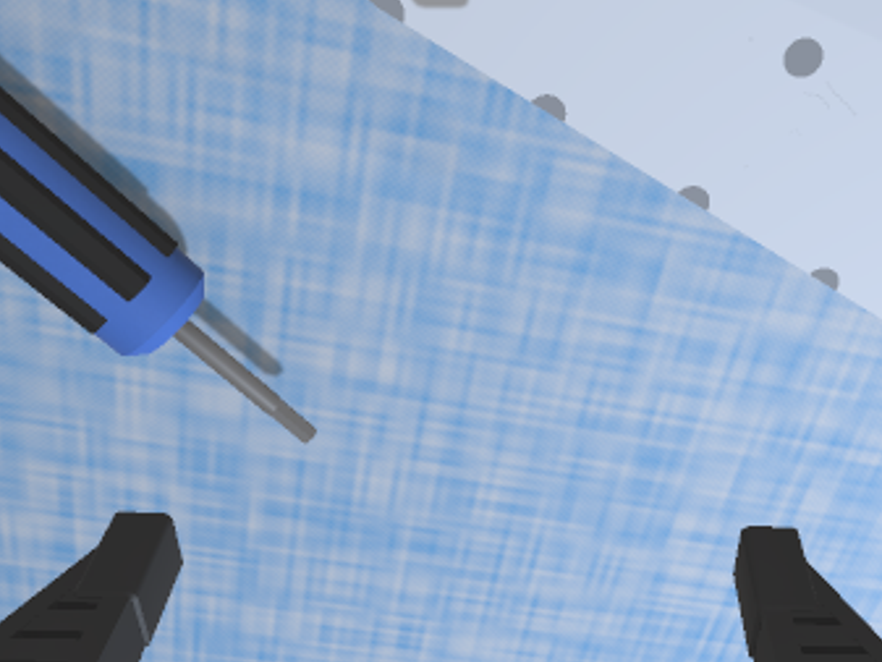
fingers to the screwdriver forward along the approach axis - 0.049 m.
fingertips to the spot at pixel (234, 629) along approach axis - 0.068 m.
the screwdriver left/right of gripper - Left.
